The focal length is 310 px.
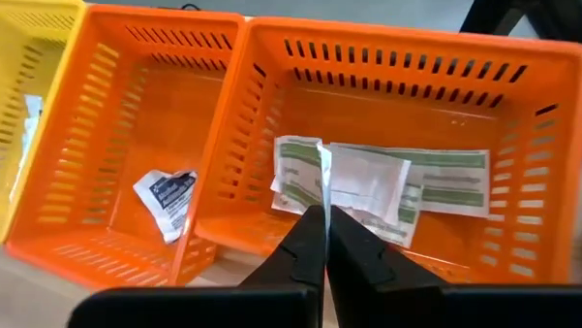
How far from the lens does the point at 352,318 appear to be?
7.1 centimetres

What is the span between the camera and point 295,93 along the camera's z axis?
0.676 ft

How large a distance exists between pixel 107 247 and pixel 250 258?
89mm

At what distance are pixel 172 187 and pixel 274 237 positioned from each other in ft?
0.310

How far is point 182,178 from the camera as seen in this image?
215mm

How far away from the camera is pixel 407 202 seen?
0.169 meters

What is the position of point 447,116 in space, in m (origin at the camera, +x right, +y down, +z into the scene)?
(0.091, -0.027, 0.178)

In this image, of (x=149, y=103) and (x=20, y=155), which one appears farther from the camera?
(x=20, y=155)

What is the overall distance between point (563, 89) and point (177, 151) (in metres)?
0.218

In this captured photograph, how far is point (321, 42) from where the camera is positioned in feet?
0.522

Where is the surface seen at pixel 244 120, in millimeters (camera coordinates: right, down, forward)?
(-25, -24, 172)

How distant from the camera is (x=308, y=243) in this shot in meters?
0.075

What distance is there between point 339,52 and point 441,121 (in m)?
0.071

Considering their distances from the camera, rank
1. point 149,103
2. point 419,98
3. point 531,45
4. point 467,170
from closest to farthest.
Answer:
point 531,45 → point 467,170 → point 419,98 → point 149,103

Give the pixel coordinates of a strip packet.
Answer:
(321, 178)

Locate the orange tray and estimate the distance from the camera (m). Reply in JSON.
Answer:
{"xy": [524, 114], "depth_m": 0.150}

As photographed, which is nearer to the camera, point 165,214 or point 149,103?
point 165,214

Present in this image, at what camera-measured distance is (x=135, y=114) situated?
0.235 m

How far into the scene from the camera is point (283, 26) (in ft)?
0.513
